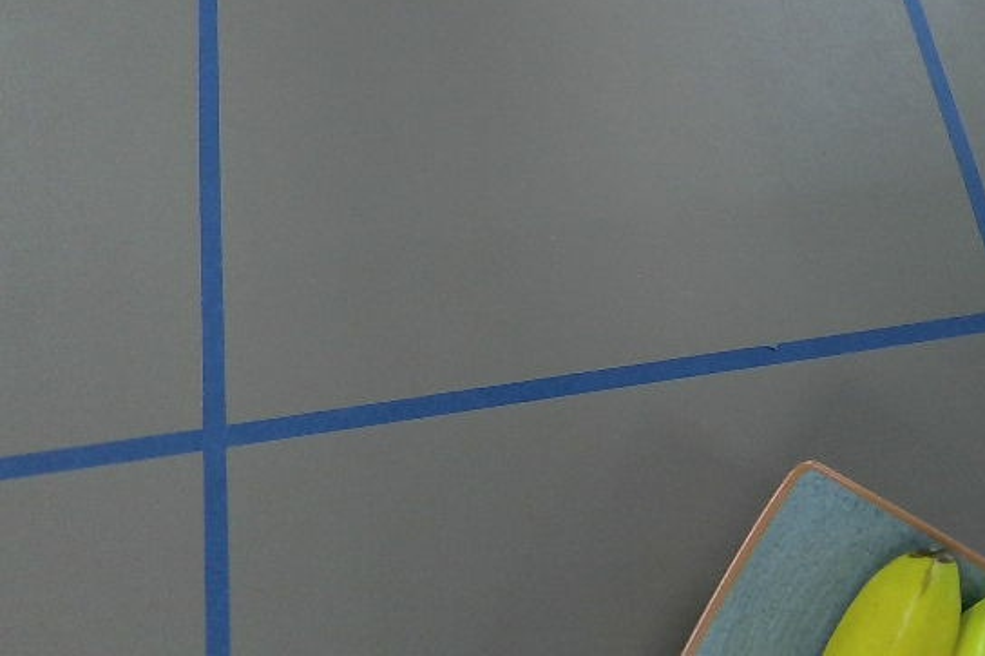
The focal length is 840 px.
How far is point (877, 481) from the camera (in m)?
0.407
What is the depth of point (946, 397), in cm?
42.4
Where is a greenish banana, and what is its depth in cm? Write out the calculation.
Location: (908, 609)
Edges: (851, 603), (960, 603)
Size in the image = 960 - 851 = 109 px
Actual size ≈ 4.0 cm
Depth = focal length × actual size / size in the image = 840 × 4.0 / 109 = 30.8 cm
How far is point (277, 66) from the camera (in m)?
0.453
